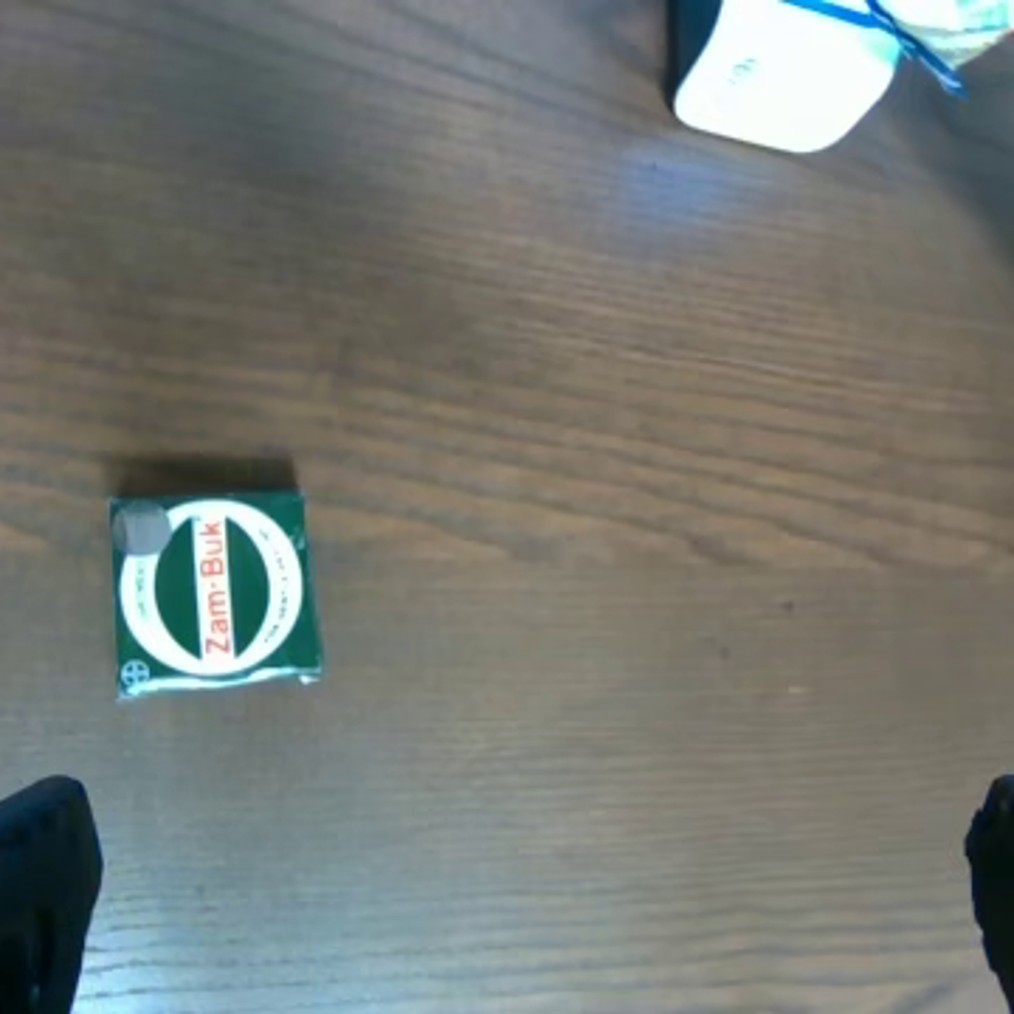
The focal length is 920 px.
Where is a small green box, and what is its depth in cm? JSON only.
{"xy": [215, 590], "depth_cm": 29.4}
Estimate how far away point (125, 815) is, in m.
0.30
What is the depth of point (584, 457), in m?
0.37
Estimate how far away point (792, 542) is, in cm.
40.2
